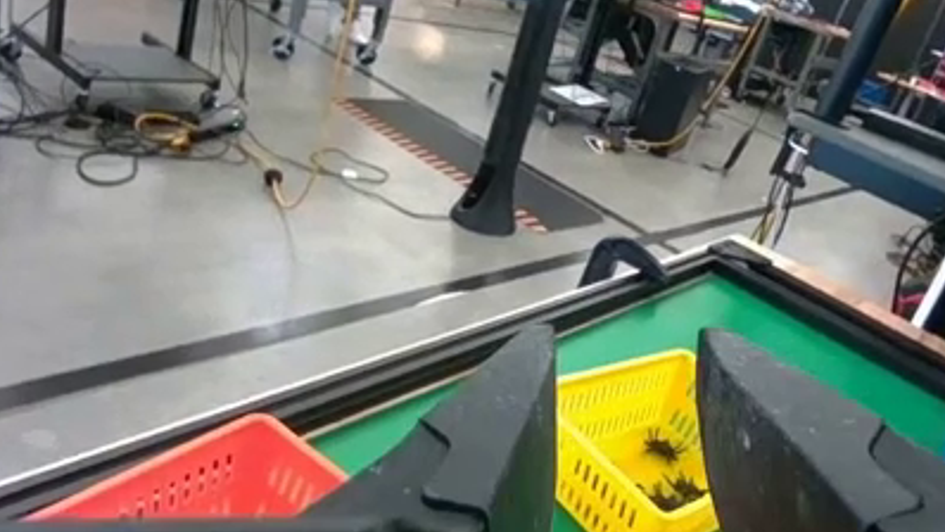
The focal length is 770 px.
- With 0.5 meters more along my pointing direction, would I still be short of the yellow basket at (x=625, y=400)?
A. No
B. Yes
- A. No
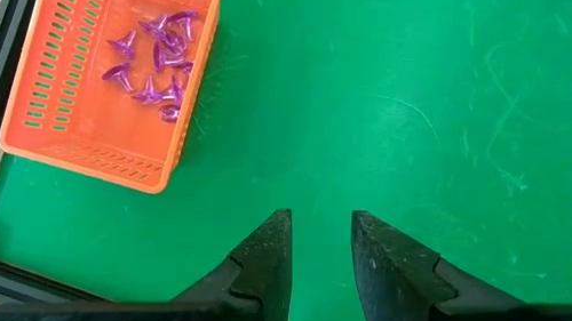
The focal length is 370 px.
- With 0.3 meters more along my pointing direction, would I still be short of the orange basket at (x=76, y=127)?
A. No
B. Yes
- A. No
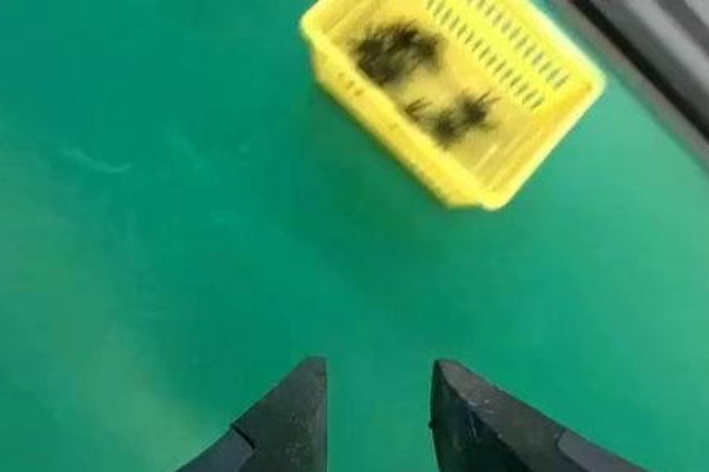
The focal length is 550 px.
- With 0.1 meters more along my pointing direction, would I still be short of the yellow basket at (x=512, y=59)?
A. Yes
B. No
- A. Yes
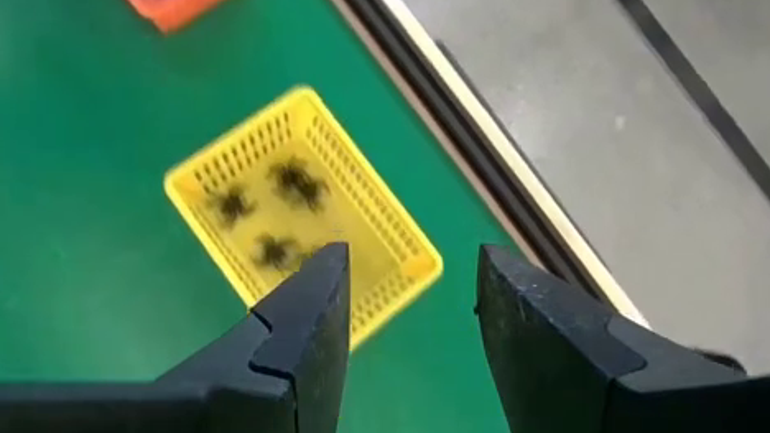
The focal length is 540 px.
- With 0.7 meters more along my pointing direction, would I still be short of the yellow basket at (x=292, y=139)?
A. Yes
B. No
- B. No
